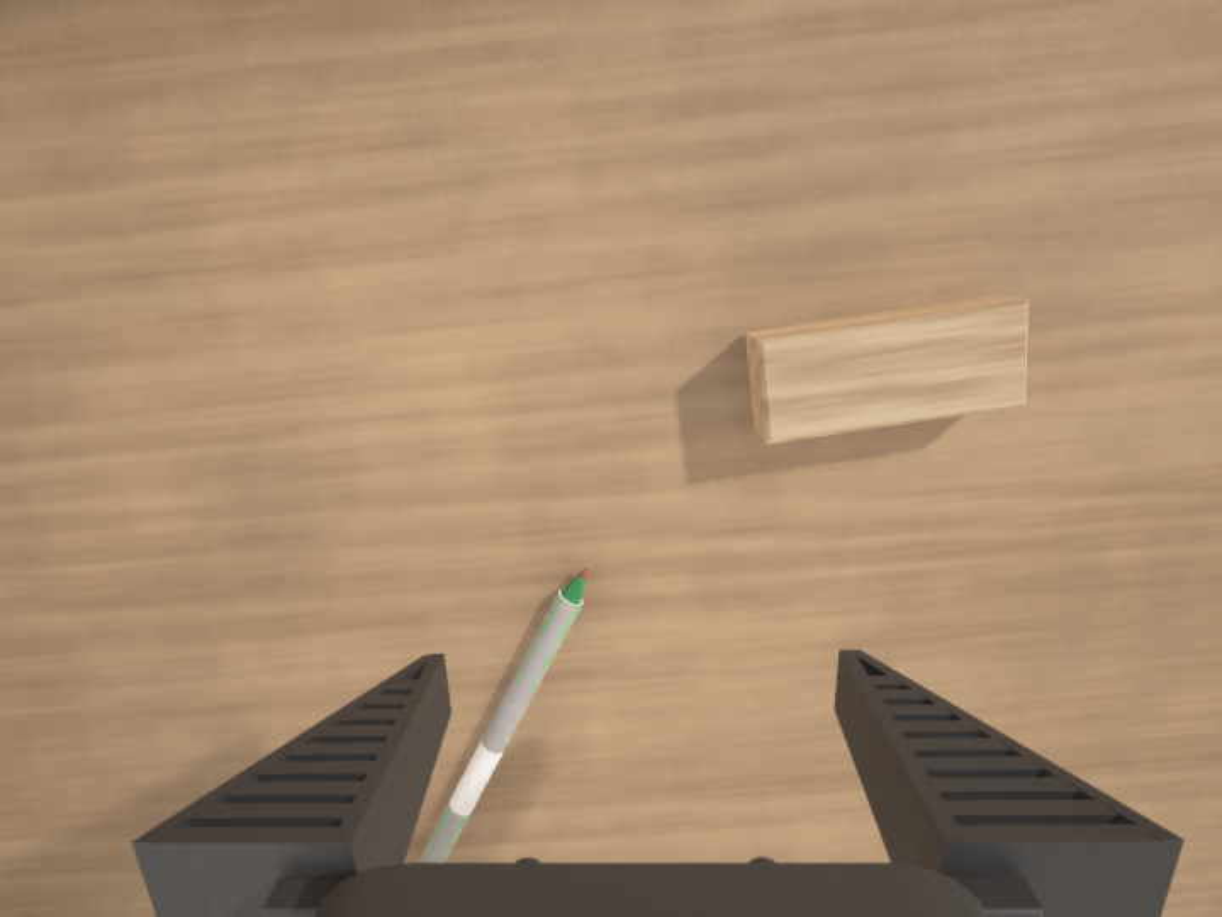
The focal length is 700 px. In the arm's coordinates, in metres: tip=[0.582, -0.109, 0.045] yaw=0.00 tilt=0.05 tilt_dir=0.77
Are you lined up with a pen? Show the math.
Pen: at (506, 719)
Spot straight below the gripper: (630, 559)
Error right in the image ≈ -0.043 m
Error up in the image ≈ -0.053 m
Image right, in the arm's axes = (cos(yaw), sin(yaw)) = (cos(0.00), sin(0.00)) = (1.000, 0.000)
Image up, in the arm's axes = (-sin(yaw), cos(yaw)) = (0.000, 1.000)
Move = error right · image right + error up · image up = -0.043 · (1.000, 0.000) + (-0.053) · (0.000, 1.000) = (-0.043, -0.053) m
Target = tip + move = (0.582, -0.109) + (-0.043, -0.053) = (0.539, -0.162) m
Distance to move = √((-0.043)² + (-0.053)²) = 0.068 m
Lined up (within 0.02 m)? 0.068 ≥ 0.02, so no
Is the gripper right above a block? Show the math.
Block: at (888, 367)
Spot straight below the gripper: (630, 559)
Error right in the image ≈ 0.072 m
Error up in the image ≈ 0.064 m
Image right, in the arm's axes = (cos(yaw), sin(yaw)) = (cos(0.00), sin(0.00)) = (1.000, 0.000)
Image up, in the arm's axes = (-sin(yaw), cos(yaw)) = (0.000, 1.000)
Move = error right · image right + error up · image up = 0.072 · (1.000, 0.000) + 0.064 · (0.000, 1.000) = (0.072, 0.064) m
Target = tip + move = (0.582, -0.109) + (0.072, 0.064) = (0.654, -0.045) m
Distance to move = √(0.072² + 0.064²) = 0.096 m
Lined up (within 0.02 m)? 0.096 ≥ 0.02, so no
